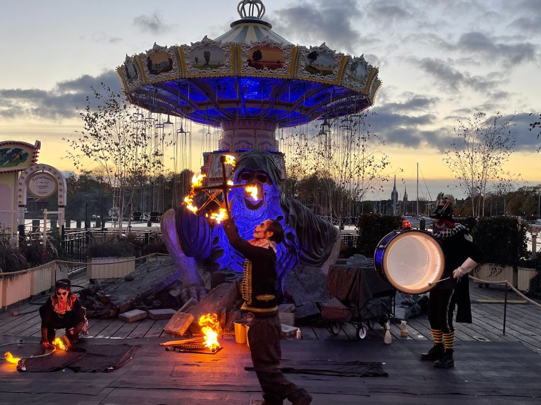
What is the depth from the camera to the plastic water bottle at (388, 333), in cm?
814.1
